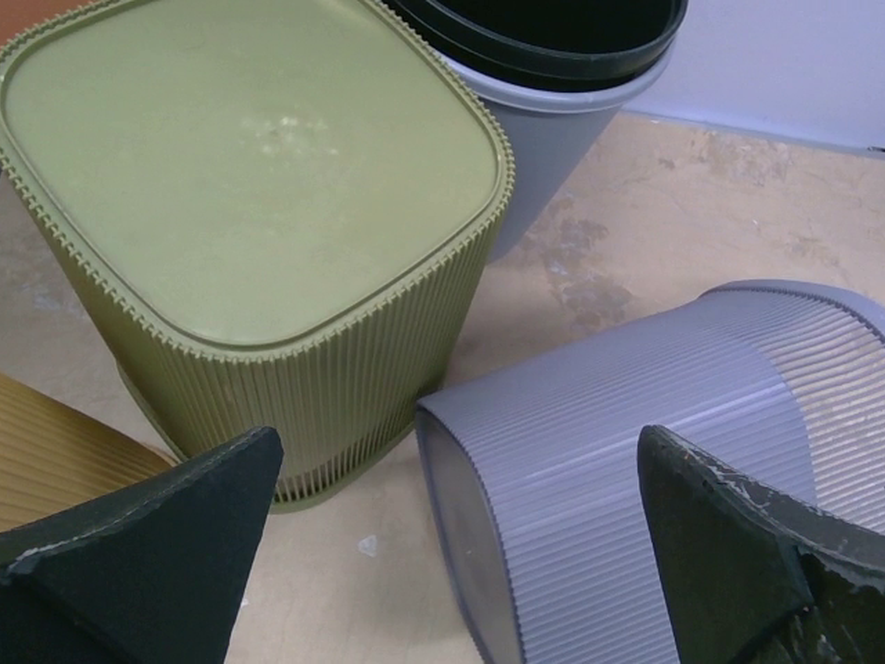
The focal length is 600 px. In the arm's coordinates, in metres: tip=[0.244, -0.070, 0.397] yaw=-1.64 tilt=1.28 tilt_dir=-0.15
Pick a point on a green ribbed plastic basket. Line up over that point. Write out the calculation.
Green ribbed plastic basket: at (252, 152)
Going straight down, the gripper lands at: (357, 557)
Error right in the picture ≈ -0.081 m
Error up in the picture ≈ 0.149 m
Picture right, in the arm's axes = (cos(yaw), sin(yaw)) = (cos(-1.64), sin(-1.64)) = (-0.069, -0.998)
Picture up, in the arm's axes = (-sin(yaw), cos(yaw)) = (0.998, -0.069)
Move = error right × picture right + error up × picture up = -0.081 × (-0.069, -0.998) + 0.149 × (0.998, -0.069) = (0.154, 0.071) m
New position = tip + move = (0.244, -0.070) + (0.154, 0.071) = (0.398, 0.001) m
Distance to move = √(0.154² + 0.071²) = 0.170 m
Lined up already (within 0.02 m)? 0.170 ≥ 0.02, so no
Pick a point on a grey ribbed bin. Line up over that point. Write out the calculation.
Grey ribbed bin: at (777, 370)
Going straight down, the gripper lands at: (357, 557)
Error right in the picture ≈ 0.217 m
Error up in the picture ≈ 0.089 m
Picture right, in the arm's axes = (cos(yaw), sin(yaw)) = (cos(-1.64), sin(-1.64)) = (-0.069, -0.998)
Picture up, in the arm's axes = (-sin(yaw), cos(yaw)) = (0.998, -0.069)
Move = error right × picture right + error up × picture up = 0.217 × (-0.069, -0.998) + 0.089 × (0.998, -0.069) = (0.074, -0.223) m
New position = tip + move = (0.244, -0.070) + (0.074, -0.223) = (0.318, -0.293) m
Distance to move = √(0.074² + (-0.223)²) = 0.235 m
Lined up already (within 0.02 m)? 0.235 ≥ 0.02, so no
